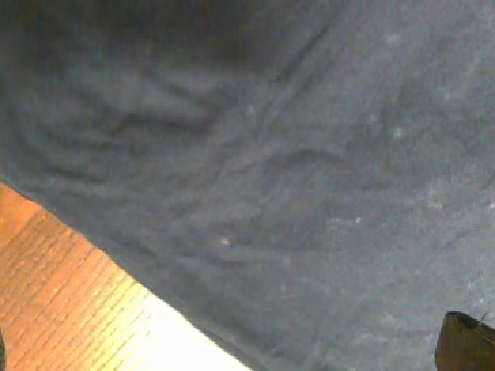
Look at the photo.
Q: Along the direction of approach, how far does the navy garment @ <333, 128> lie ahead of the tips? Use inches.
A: 4.0
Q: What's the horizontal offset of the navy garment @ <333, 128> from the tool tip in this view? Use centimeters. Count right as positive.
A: 4.7
